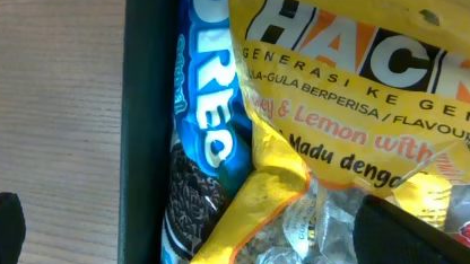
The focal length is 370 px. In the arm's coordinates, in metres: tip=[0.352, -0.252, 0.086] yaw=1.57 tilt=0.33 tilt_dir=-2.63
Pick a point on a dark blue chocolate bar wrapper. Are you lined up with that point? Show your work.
Dark blue chocolate bar wrapper: at (211, 167)
Where the gripper would land: (202, 156)
Offset right in the image ≈ 0.004 m
Offset up in the image ≈ -0.004 m
Image right, in the arm's axes = (cos(yaw), sin(yaw)) = (cos(1.57), sin(1.57)) = (0.001, 1.000)
Image up, in the arm's axes = (-sin(yaw), cos(yaw)) = (-1.000, 0.001)
Move = offset right × image right + offset up × image up = 0.004 × (0.001, 1.000) + (-0.004) × (-1.000, 0.001) = (0.004, 0.004) m
New position = tip + move = (0.352, -0.252) + (0.004, 0.004) = (0.356, -0.248) m
Length of the move = √(0.004² + 0.004²) = 0.006 m
Lined up (within 0.02 m)? 0.006 < 0.02, so yes
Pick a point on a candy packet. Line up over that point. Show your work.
Candy packet: at (384, 52)
Where the gripper would land: (202, 156)
Offset right in the image ≈ 0.054 m
Offset up in the image ≈ 0.041 m
Image right, in the arm's axes = (cos(yaw), sin(yaw)) = (cos(1.57), sin(1.57)) = (0.001, 1.000)
Image up, in the arm's axes = (-sin(yaw), cos(yaw)) = (-1.000, 0.001)
Move = offset right × image right + offset up × image up = 0.054 × (0.001, 1.000) + 0.041 × (-1.000, 0.001) = (-0.041, 0.054) m
New position = tip + move = (0.352, -0.252) + (-0.041, 0.054) = (0.311, -0.198) m
Length of the move = √((-0.041)² + 0.054²) = 0.068 m
Lined up before the move (within 0.02 m)? 0.068 ≥ 0.02, so no
